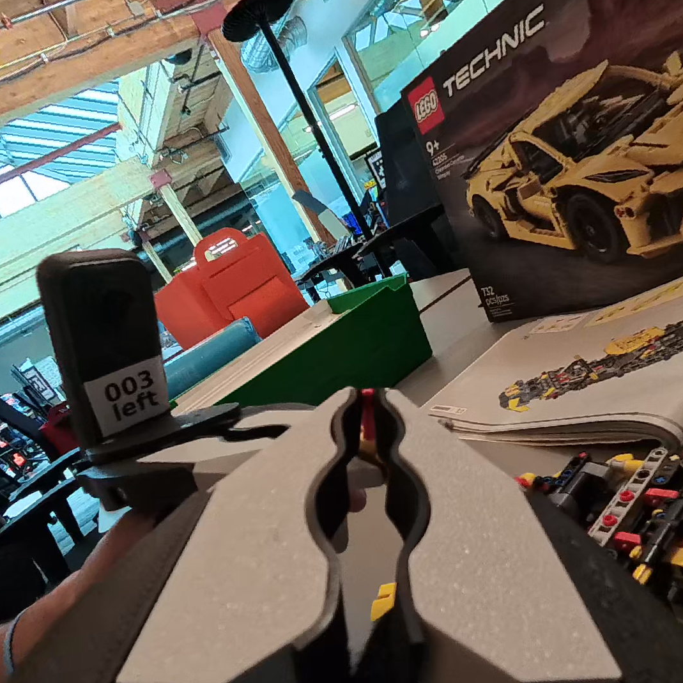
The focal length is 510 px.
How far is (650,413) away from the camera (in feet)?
0.86

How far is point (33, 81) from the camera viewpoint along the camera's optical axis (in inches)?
197.48

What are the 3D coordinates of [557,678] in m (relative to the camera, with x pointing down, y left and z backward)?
(0.042, -0.027, -0.055)

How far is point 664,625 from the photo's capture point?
0.06m

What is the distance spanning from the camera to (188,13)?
5.52 meters

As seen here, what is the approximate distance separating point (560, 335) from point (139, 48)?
19.032 ft

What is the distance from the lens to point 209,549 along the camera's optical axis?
80 millimetres

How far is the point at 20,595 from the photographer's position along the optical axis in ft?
3.62

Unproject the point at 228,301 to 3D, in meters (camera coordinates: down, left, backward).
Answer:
(-0.085, 0.298, -1.465)

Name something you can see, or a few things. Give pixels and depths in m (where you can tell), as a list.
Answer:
- yellow connector (368, 448)
- green bin (358, 345): 0.576 m
- red axle (367, 407)

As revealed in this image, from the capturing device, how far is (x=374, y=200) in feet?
16.38

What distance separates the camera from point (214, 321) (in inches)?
57.39
